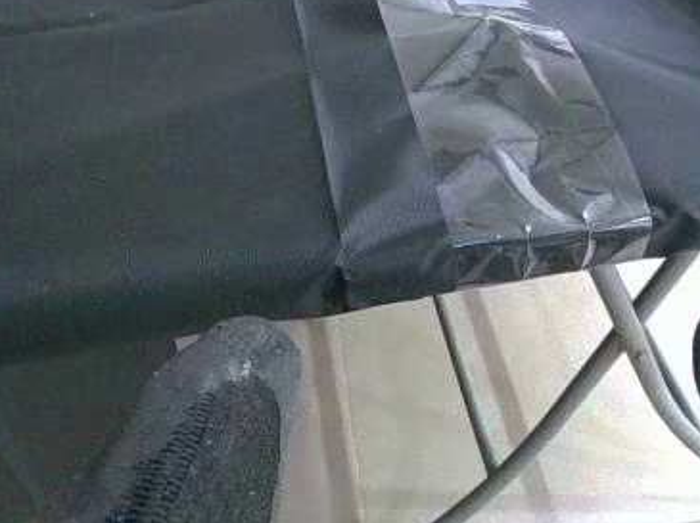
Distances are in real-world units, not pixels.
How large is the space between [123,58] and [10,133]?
0.047m

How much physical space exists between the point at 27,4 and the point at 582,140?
217 millimetres

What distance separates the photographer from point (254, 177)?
0.734ft

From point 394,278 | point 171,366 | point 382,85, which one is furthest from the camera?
point 382,85

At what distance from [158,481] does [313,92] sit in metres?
0.196

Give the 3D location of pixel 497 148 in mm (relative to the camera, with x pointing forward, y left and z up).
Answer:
(223, -43, 33)

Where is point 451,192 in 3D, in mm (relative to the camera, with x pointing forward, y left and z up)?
(210, -27, 19)

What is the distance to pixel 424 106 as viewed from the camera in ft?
0.778

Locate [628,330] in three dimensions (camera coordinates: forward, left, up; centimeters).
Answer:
(52.5, -19.2, -4.8)

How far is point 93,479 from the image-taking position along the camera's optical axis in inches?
2.68

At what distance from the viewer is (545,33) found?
26.4cm

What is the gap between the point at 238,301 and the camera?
200mm

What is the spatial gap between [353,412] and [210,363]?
0.957 m

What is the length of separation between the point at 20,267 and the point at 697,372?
0.169 metres

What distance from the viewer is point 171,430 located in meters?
0.072

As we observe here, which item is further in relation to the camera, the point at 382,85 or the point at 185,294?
the point at 382,85

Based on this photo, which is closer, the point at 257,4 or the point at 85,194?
the point at 85,194

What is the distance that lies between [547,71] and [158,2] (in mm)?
150

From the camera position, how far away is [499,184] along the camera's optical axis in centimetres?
21.1

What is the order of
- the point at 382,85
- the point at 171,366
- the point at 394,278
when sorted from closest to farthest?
1. the point at 171,366
2. the point at 394,278
3. the point at 382,85

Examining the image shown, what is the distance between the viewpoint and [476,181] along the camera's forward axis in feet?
0.697

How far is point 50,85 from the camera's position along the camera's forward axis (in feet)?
0.880

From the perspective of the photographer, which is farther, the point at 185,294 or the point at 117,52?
the point at 117,52
